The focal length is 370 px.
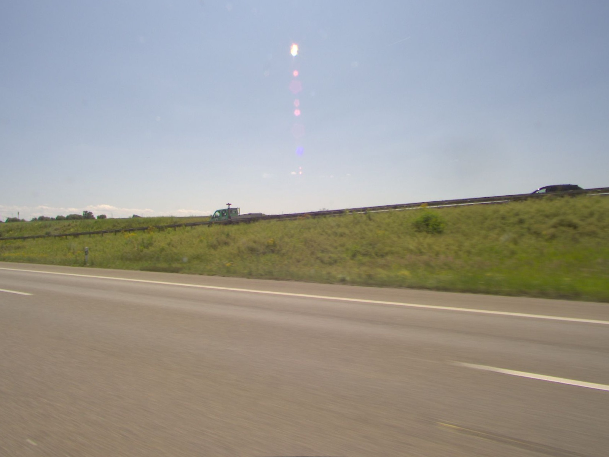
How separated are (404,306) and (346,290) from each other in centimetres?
305

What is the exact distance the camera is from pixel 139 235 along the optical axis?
1354 inches

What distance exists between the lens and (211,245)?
26.3m

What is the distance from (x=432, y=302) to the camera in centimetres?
912

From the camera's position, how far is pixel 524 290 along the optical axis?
34.5 ft

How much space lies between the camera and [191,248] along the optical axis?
2702cm

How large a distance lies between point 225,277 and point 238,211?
23.5 m

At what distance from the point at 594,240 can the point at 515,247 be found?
126 inches

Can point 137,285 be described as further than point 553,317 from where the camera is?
Yes

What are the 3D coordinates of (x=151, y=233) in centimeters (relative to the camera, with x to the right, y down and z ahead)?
(-1334, 43, 3239)

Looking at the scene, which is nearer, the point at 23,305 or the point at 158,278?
the point at 23,305

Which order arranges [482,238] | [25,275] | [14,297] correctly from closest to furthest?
[14,297] → [25,275] → [482,238]

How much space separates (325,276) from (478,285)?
17.8ft

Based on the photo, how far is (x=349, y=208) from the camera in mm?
27532

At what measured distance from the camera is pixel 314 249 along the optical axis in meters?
21.9

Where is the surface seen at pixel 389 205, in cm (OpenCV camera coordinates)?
(595, -152, 2616)

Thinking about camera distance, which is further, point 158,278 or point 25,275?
point 25,275

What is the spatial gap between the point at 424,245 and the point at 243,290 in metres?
11.1

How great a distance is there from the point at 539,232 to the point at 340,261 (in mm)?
9464

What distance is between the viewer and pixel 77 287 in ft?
38.7

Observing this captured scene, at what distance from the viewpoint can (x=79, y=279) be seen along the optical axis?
1416 centimetres

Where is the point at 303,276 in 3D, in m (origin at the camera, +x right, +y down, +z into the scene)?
(-0.03, 1.83, 14.73)

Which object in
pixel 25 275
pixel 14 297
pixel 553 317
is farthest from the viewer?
pixel 25 275
